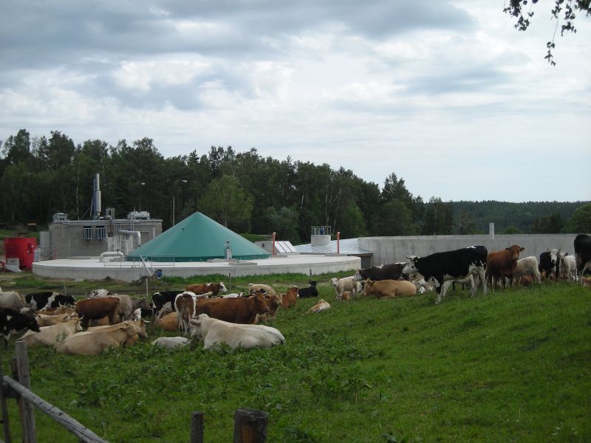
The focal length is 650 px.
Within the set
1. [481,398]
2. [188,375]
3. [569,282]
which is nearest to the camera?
[481,398]

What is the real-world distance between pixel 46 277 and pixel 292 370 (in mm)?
33046

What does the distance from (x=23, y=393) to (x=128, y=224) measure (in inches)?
2093

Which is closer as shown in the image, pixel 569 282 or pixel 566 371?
pixel 566 371

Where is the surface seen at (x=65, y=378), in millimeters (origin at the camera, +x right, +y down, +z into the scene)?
(-4180, 2851, 11891)

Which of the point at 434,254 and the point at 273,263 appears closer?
the point at 434,254

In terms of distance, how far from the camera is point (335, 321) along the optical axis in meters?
17.1

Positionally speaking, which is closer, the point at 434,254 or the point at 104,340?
the point at 104,340

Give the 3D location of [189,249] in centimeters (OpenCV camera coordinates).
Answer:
(-709, 190, 4378)

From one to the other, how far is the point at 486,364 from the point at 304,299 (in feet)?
50.2

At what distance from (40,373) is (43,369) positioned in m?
0.46

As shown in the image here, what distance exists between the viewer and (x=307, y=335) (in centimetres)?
1484

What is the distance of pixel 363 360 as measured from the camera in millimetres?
11445

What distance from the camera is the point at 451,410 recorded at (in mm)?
7996

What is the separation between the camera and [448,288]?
1798cm

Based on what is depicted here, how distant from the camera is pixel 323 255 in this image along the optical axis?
5253 centimetres

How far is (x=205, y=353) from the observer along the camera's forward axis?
13.3 m

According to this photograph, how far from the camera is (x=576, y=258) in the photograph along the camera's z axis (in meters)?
17.8

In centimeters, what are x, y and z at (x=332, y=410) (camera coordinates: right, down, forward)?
(49, 250, 863)

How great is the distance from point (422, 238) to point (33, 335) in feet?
120

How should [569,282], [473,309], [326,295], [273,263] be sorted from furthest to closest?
[273,263] > [326,295] > [569,282] > [473,309]

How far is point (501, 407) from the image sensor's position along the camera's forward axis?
7.84 metres

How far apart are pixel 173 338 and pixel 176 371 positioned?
11.6ft
